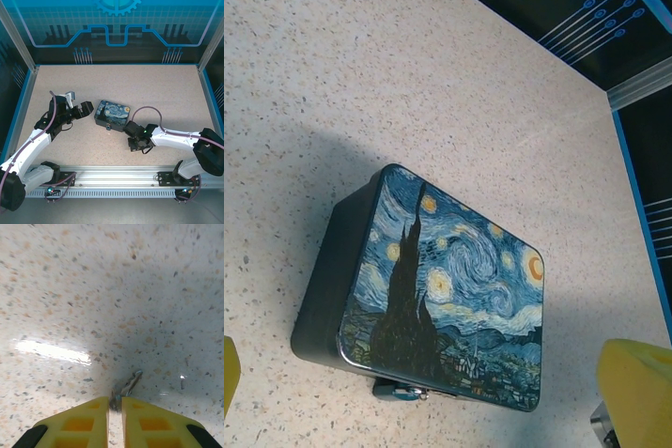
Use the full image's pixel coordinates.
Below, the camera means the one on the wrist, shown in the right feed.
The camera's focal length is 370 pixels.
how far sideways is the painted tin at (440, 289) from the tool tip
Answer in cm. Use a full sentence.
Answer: Measured left/right from the fingertips, the painted tin at (440, 289) sits 1.5 cm to the right.
